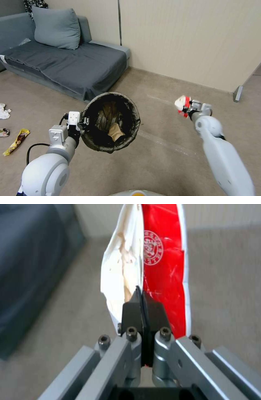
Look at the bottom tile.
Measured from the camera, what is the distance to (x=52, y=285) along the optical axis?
80.6 centimetres

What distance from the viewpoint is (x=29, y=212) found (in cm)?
71.0

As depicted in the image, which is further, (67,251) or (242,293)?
(67,251)

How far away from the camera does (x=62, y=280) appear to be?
851 millimetres

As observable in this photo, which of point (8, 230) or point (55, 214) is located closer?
point (8, 230)

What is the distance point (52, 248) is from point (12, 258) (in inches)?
8.11

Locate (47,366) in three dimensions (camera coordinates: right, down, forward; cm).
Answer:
(-35.2, 20.6, 56.8)

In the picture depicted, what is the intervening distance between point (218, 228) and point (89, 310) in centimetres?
74.3

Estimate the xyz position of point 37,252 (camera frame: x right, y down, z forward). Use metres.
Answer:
(-0.469, -0.188, 0.676)

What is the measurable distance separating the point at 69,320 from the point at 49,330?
0.11 m

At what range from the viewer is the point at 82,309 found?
67.8cm

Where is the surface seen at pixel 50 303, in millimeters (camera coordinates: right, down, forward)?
(-462, 5, 773)

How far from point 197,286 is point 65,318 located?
2.075ft

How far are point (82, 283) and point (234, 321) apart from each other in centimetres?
72.2

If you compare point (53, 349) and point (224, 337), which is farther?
point (53, 349)

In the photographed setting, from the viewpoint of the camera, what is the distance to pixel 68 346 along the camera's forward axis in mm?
586

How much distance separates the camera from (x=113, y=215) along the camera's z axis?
0.86 metres

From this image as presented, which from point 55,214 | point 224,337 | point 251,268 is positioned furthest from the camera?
point 55,214

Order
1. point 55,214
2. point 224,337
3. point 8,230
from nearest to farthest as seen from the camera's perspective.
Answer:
point 224,337 → point 8,230 → point 55,214

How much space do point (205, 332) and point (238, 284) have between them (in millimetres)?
213

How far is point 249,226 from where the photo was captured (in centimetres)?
64.9

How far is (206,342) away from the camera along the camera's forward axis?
0.44m

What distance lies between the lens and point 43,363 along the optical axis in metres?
0.58
